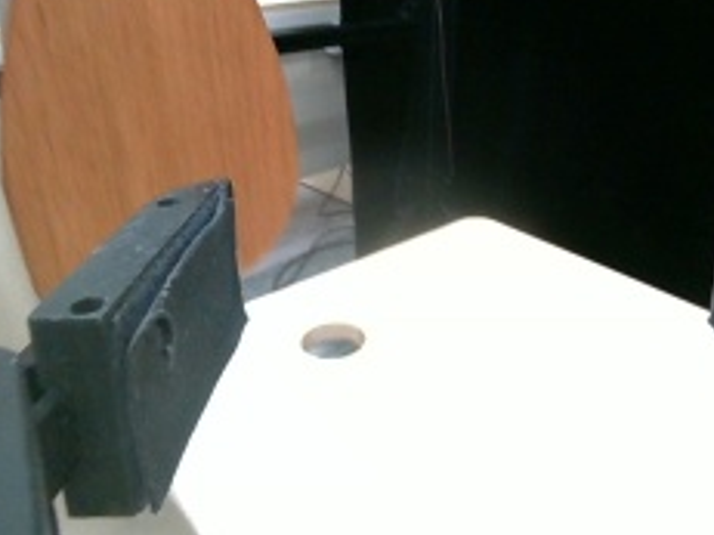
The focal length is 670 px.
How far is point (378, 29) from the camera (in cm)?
134.1
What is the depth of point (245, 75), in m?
0.169
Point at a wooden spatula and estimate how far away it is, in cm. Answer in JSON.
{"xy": [143, 88], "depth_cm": 15.2}
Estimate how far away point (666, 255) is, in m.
1.310
